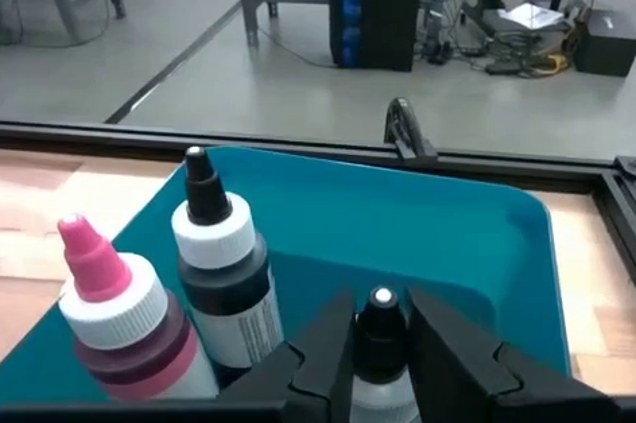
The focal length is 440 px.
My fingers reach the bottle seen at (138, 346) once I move 7.3 centimetres to the left, 2.1 centimetres down and 1.5 centimetres forward.
